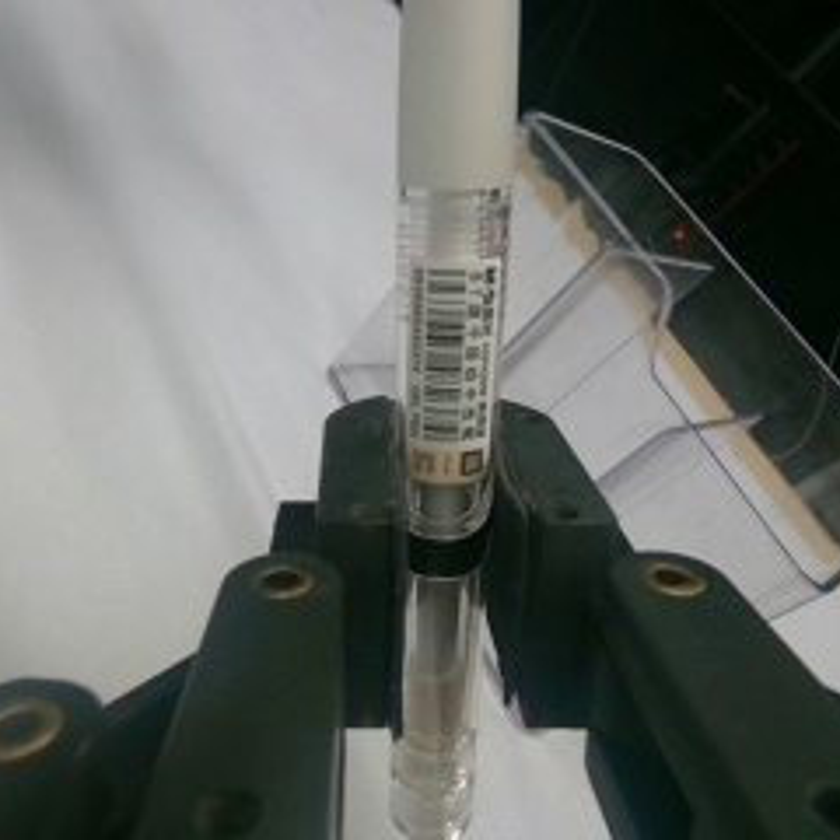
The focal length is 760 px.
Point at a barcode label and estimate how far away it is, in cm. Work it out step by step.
Location: (453, 288)
Opposite edges: (453, 264), (453, 481)
Apparent size = 481 - 264 = 217 px
Real size ≈ 2.3 cm
Distance from the camera = focal length · real size / apparent size = 760 · 2.3 / 217 = 8.1 cm
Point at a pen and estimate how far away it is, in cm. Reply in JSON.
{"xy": [456, 36], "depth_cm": 7.1}
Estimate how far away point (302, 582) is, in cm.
7.0
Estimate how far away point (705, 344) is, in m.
0.215
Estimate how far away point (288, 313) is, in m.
0.255
